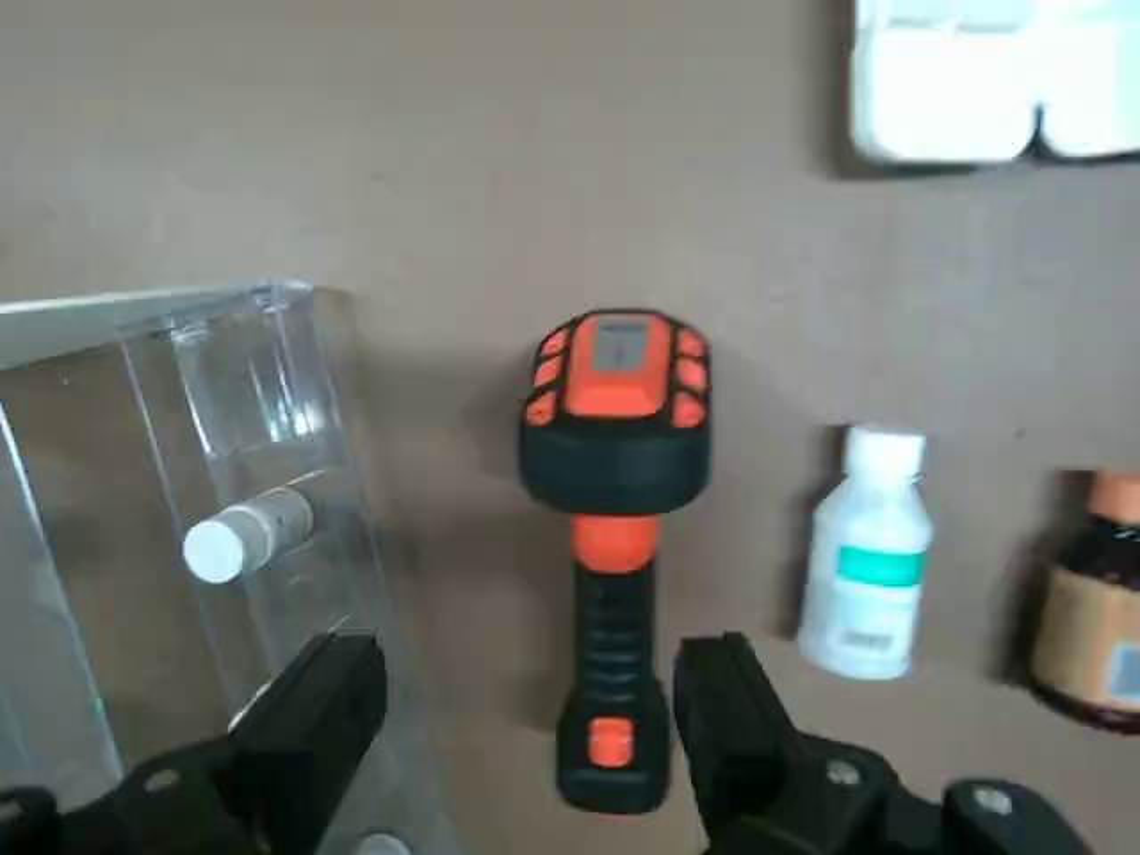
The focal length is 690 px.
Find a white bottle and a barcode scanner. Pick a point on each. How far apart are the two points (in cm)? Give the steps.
White bottle: pixel (868, 558), depth ≈ 26.9 cm
Barcode scanner: pixel (615, 537), depth ≈ 24.0 cm
Offset across the image ≈ 10.2 cm
Depth offset = 26.9 − 24.0 = 2.9 cm
Distance = √(offset across the image² + depth offset²) = √(10.2² + 2.9²) = 10.6 cm
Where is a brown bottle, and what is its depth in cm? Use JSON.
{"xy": [1091, 608], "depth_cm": 26.8}
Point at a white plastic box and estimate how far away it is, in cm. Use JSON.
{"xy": [998, 81], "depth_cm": 25.7}
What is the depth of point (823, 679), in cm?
32.2
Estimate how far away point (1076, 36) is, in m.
0.254
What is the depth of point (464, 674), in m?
0.342
